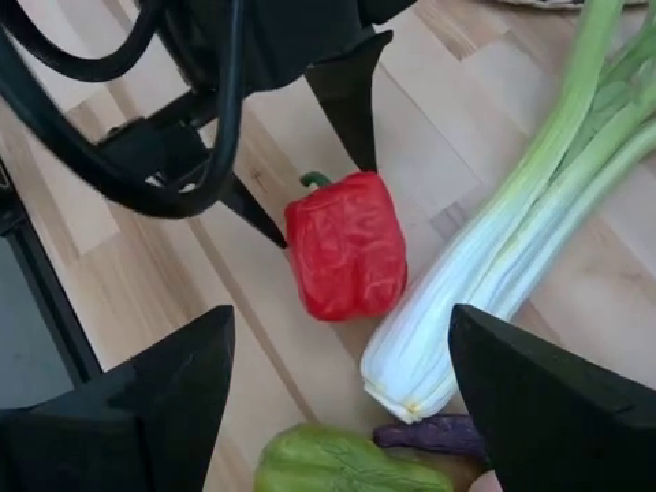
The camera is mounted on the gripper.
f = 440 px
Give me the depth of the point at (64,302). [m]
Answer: That's 0.297 m.
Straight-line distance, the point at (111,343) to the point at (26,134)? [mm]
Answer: Somewhere around 181 mm.
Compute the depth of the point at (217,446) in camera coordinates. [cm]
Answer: Around 27.0 cm.
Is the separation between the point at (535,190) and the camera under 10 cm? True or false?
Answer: false
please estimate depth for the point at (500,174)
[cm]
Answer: That's 29.8 cm.
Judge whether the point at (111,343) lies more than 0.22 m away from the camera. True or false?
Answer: true
